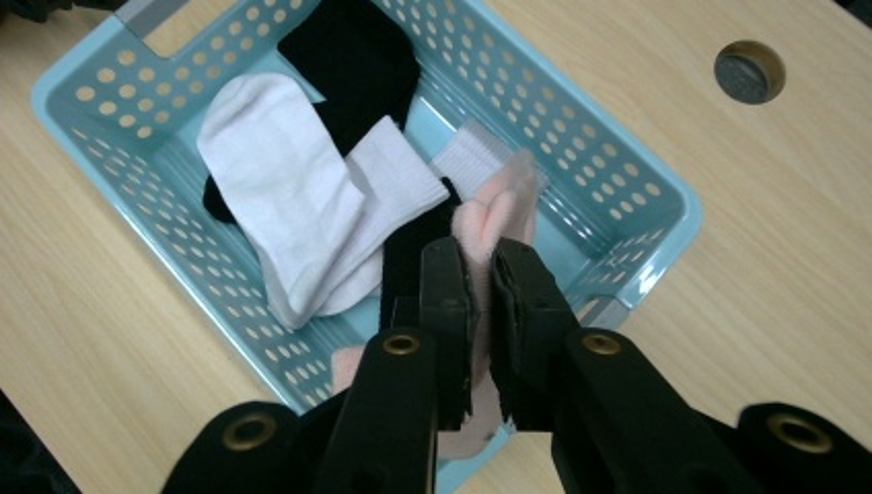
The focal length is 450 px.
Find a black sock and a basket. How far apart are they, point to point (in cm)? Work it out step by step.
Black sock: at (344, 62), depth ≈ 30.9 cm
Basket: at (124, 145), depth ≈ 28.3 cm
Gap across the image ≈ 14.9 cm
Depth gap = 30.9 - 28.3 = 2.6 cm
Distance = √(gap across the image² + depth gap²) = √(14.9² + 2.6²) = 15.1 cm
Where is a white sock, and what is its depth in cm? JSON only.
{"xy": [293, 206], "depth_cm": 28.2}
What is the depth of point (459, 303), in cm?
7.8
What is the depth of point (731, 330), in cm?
28.5
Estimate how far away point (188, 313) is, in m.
0.294
